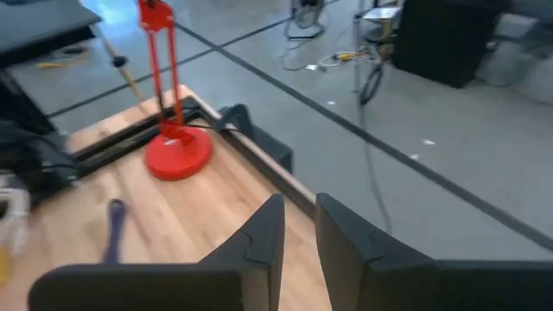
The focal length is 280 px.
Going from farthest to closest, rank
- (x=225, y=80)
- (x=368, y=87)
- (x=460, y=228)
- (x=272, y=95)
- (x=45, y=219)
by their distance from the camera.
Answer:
(x=225, y=80), (x=272, y=95), (x=368, y=87), (x=460, y=228), (x=45, y=219)

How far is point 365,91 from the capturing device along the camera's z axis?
2.040 m

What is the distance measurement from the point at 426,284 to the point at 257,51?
9.661 feet

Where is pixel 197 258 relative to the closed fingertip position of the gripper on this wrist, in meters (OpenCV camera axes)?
(-0.137, 0.149, 0.352)

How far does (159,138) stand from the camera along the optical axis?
2.095ft

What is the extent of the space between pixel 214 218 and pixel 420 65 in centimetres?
225.9

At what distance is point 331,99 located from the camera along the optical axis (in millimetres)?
2132

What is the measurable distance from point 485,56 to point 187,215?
8.145 feet

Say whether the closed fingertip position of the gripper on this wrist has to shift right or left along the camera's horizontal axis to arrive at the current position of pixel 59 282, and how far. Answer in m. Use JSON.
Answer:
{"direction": "left", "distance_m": 0.037}

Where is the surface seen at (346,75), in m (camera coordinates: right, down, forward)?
(0.601, -0.682, 2.341)

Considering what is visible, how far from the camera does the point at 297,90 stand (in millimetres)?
2251

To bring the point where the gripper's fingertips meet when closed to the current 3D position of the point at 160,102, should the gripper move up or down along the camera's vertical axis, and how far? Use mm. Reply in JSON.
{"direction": "up", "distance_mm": 122}

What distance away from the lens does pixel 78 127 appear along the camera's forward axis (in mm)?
2159

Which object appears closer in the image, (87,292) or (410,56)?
(87,292)

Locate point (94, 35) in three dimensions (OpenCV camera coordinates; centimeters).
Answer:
(-61.3, -41.4, 94.9)

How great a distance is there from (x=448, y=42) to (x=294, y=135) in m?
1.288

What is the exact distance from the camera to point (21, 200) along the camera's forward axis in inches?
18.65

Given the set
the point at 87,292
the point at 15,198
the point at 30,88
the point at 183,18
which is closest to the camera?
the point at 87,292

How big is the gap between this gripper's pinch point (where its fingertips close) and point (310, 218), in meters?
0.401

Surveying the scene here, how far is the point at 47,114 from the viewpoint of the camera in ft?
7.614

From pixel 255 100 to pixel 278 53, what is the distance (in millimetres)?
767

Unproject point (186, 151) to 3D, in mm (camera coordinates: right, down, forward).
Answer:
(-189, -12, 603)

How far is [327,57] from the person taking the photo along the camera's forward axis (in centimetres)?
258.0

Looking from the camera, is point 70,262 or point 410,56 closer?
point 70,262

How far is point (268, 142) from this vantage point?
1.146 meters

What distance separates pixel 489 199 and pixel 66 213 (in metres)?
1.767

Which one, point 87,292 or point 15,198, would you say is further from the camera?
point 15,198
